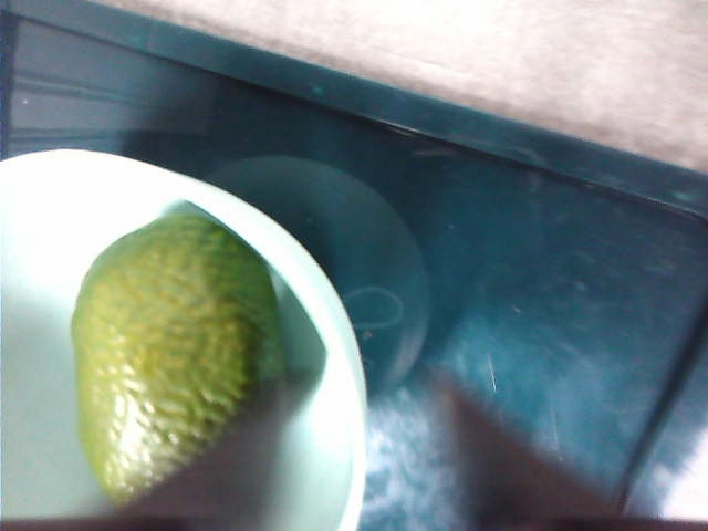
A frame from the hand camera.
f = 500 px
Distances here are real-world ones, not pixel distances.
point column 422, row 437 ↔ point column 76, row 331 distance: 3.9 inches
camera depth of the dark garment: no dark garment in view
point column 196, row 384 distance from lens: 4.3 inches
dark green avocado in view: yes
